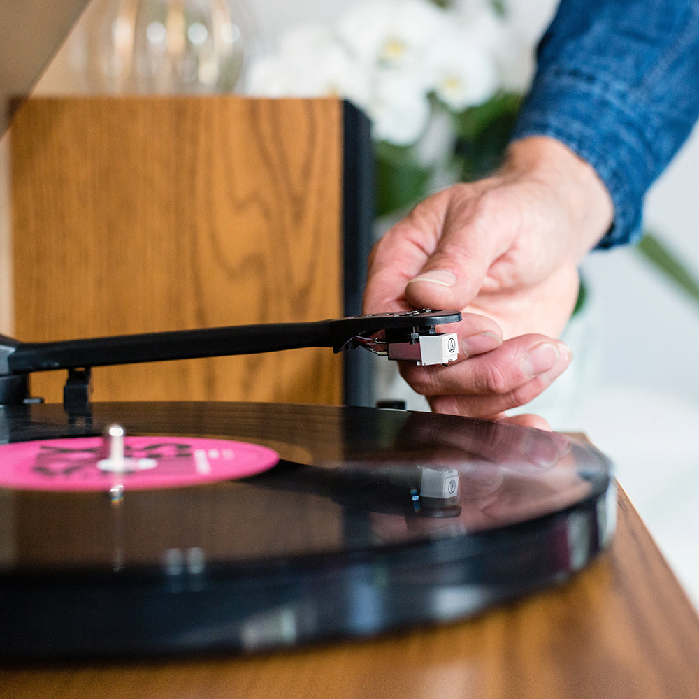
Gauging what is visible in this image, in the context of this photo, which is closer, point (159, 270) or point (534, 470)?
point (534, 470)

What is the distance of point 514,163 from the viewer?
2.93ft

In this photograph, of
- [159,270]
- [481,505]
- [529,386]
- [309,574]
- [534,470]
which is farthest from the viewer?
[159,270]

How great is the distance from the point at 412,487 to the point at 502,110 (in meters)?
1.01

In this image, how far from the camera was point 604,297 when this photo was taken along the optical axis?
144 centimetres

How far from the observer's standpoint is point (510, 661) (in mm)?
217

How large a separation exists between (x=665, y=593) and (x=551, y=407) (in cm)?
81

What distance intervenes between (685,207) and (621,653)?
134 cm

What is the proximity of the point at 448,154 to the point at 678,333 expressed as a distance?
55 cm

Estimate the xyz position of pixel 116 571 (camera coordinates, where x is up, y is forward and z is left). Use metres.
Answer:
(-0.06, 0.20, 0.06)

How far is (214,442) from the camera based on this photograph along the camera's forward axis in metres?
0.42

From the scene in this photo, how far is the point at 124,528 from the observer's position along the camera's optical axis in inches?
9.7

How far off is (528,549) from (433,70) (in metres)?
1.00

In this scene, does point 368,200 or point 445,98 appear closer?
point 368,200

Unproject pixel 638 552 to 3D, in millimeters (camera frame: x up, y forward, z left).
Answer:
(-79, 308, -112)

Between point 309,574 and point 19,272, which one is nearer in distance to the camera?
point 309,574

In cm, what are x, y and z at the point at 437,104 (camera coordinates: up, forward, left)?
(36, 117, -13)

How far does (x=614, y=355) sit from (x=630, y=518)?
1160mm

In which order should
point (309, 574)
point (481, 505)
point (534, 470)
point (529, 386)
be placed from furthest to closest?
point (529, 386), point (534, 470), point (481, 505), point (309, 574)

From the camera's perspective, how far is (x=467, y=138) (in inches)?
48.3

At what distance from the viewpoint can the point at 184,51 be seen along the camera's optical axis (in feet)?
3.09

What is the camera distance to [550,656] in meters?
0.22

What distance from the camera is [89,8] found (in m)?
1.09
